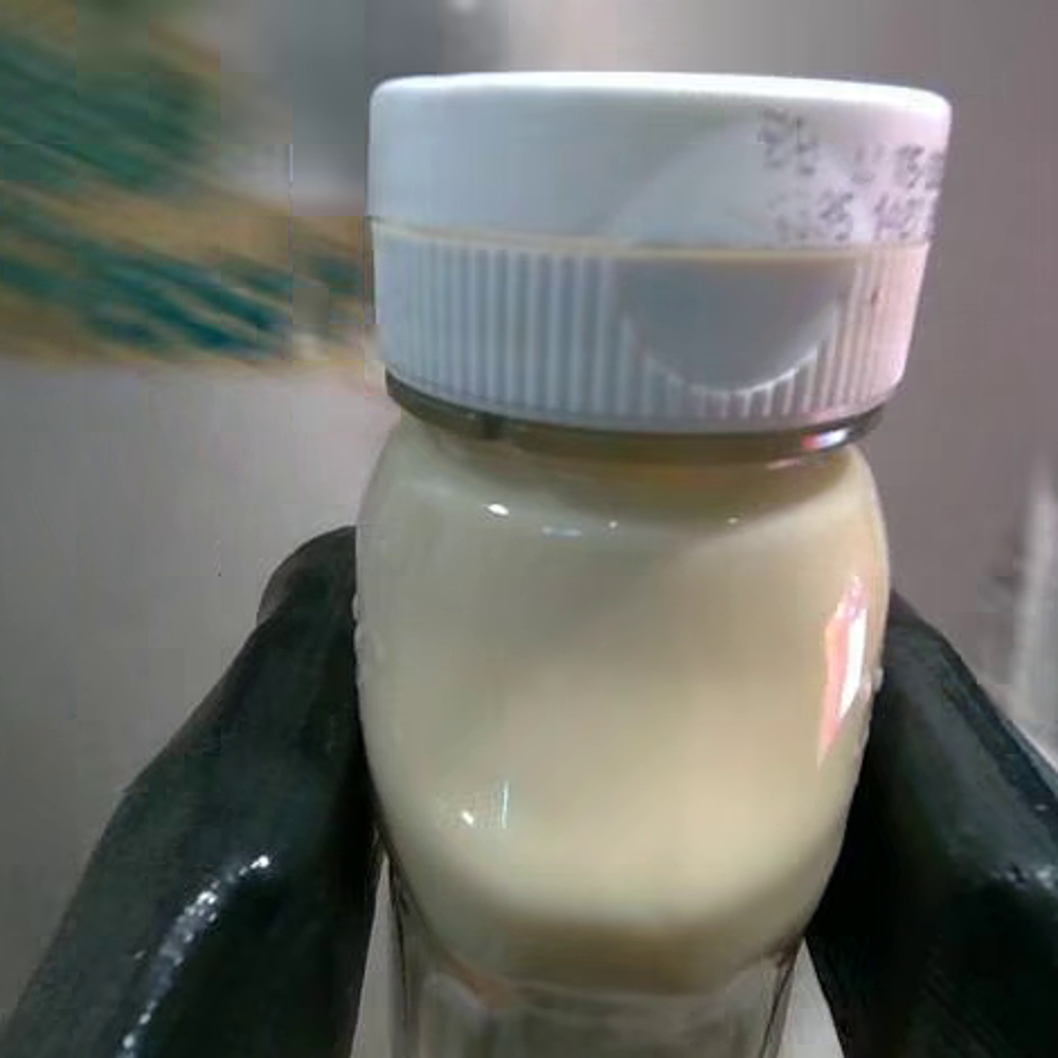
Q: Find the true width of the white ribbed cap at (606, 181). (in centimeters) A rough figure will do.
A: About 2 cm across.
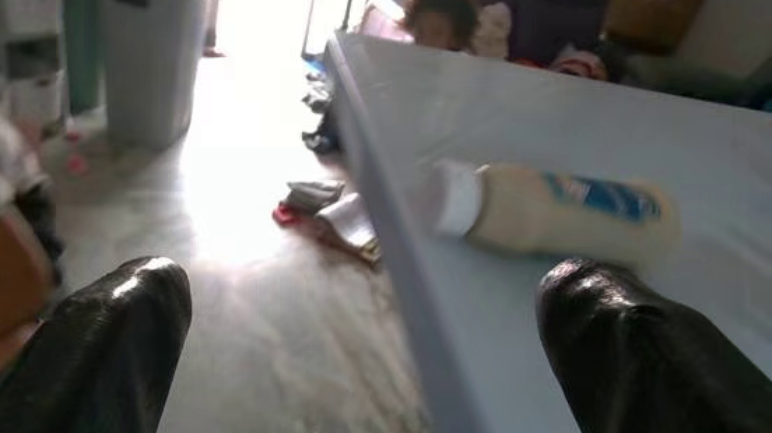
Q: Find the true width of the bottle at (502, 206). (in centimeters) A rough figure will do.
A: About 5 cm across.
